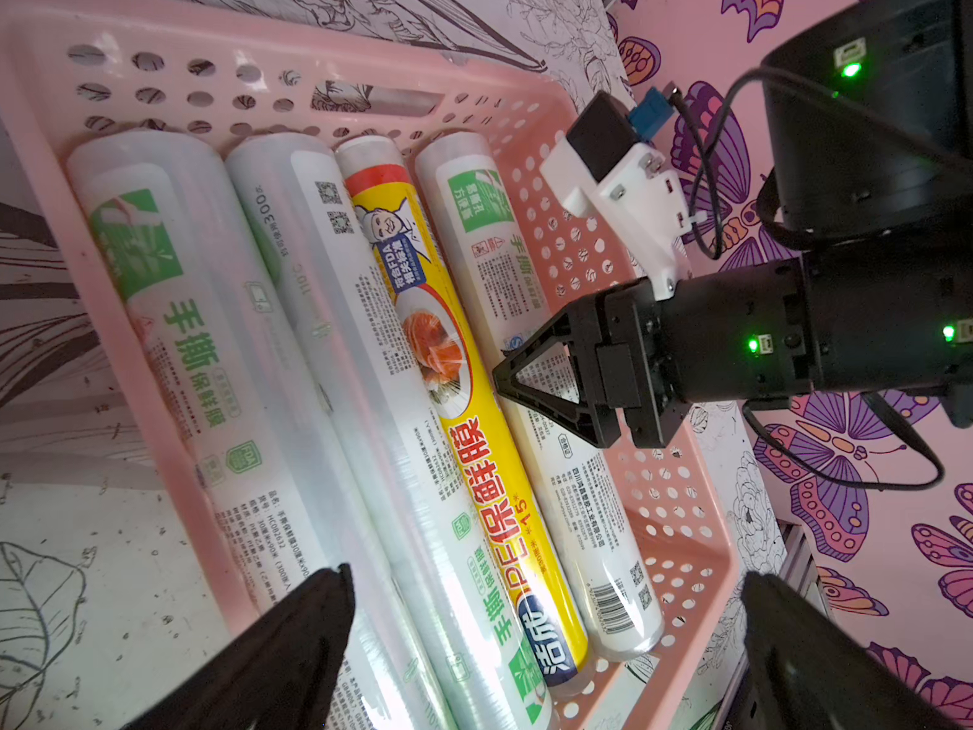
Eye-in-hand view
[INFO] the pink basket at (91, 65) sideways correction: Left 14.2 cm
[INFO] the roll at (285, 173) left or right of hand: Left
[INFO] the pink basket up/down from approach axis (gripper frame): Up 10.6 cm
[INFO] fingertips to the pink basket along approach axis: 9.1 cm
